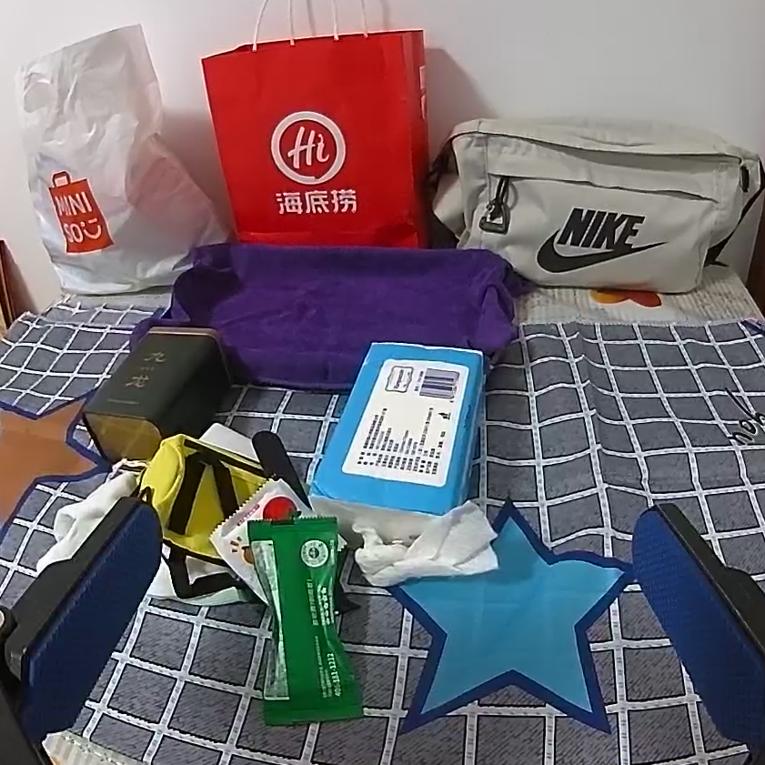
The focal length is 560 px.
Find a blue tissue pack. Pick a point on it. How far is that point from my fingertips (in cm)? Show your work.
Where the fingertips would meet: at (401, 498), depth ≈ 12.9 cm
Blue tissue pack: at (402, 446), depth ≈ 35.2 cm
Ahead = object depth - fingertip depth = 35.2 - 12.9 = 22.3 cm
Right of the fingertips ≈ 0.3 cm
Down from the fingertips ≈ 2.8 cm
Total distance = √(ahead² + right² + down²) = √(22.3² + 0.3² + 2.8²) = 22.5 cm
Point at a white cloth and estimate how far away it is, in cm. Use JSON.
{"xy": [453, 544], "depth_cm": 30.8}
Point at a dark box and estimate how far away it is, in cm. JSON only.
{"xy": [169, 387], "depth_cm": 40.8}
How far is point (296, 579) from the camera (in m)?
0.304
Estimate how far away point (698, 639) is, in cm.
7.5
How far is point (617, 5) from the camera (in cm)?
55.2
